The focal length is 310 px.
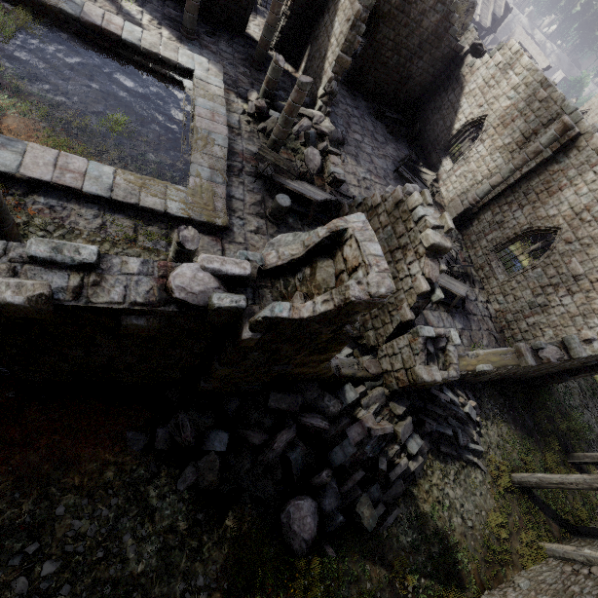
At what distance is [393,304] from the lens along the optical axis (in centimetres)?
977

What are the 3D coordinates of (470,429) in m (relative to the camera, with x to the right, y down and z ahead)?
(6.14, 4.64, 11.04)

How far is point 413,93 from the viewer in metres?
21.9

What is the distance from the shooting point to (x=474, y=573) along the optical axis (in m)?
8.49

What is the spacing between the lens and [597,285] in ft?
42.1

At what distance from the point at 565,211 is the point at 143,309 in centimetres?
1791

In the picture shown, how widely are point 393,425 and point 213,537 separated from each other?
5297 millimetres

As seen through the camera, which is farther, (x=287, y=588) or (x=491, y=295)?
(x=491, y=295)

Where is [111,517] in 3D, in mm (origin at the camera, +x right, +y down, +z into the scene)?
(-3410, 3973, 5658)

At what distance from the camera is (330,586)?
21.4ft

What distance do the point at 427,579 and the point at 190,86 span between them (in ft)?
63.1

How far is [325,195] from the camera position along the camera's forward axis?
12530 millimetres

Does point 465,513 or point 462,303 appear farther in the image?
point 462,303

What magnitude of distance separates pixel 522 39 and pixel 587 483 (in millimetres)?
76227

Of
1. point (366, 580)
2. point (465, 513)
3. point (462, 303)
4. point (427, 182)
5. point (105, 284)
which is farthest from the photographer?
point (427, 182)

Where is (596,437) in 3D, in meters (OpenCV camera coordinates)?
(15.01, 7.01, 15.54)

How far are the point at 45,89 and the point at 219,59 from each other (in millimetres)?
8378

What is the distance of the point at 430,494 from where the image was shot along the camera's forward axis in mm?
9146

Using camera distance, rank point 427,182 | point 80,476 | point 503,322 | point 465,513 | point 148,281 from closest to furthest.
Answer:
point 148,281, point 80,476, point 465,513, point 503,322, point 427,182

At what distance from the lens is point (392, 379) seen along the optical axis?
9.02 meters

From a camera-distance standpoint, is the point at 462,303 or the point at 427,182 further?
the point at 427,182

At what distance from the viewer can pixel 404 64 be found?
66.0ft

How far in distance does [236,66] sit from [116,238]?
1237 cm
